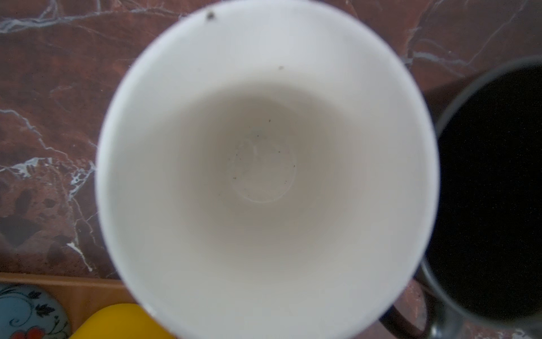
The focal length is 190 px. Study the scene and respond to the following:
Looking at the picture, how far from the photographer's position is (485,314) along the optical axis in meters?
0.064

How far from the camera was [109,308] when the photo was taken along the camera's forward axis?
0.482ft

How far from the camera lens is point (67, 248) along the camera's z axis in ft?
0.488

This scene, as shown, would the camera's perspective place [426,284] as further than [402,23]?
No

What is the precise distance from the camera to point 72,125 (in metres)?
0.141

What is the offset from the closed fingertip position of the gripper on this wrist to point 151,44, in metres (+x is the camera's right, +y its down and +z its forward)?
(-0.080, -0.137, 0.044)

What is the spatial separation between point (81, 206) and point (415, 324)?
11.71 inches

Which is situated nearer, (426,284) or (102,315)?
(426,284)

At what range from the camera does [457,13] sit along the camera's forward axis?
0.486 ft

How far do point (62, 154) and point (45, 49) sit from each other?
70 mm

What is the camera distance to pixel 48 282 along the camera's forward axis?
141 millimetres

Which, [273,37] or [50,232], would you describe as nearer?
[273,37]

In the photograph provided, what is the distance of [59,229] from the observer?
0.147m

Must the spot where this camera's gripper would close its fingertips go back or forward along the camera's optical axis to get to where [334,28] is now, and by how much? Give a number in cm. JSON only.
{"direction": "back", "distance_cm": 4.9}

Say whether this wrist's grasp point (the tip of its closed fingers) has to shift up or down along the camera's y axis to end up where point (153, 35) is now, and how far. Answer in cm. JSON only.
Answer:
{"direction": "up", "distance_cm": 14.2}

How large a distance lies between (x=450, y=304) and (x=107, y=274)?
0.689 feet

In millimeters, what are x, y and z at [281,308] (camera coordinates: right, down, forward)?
(5, 38, 57)

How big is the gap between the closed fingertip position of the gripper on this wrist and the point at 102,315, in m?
0.135

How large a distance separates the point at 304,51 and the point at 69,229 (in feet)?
0.662

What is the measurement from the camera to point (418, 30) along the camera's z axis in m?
0.148

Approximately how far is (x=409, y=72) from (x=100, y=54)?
23.3 centimetres

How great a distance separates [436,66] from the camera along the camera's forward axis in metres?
0.151

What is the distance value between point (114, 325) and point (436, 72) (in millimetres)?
299

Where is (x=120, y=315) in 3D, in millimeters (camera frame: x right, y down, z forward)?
(-105, 99, 140)

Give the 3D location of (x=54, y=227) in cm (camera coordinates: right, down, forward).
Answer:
(-16.2, 4.1, 14.7)
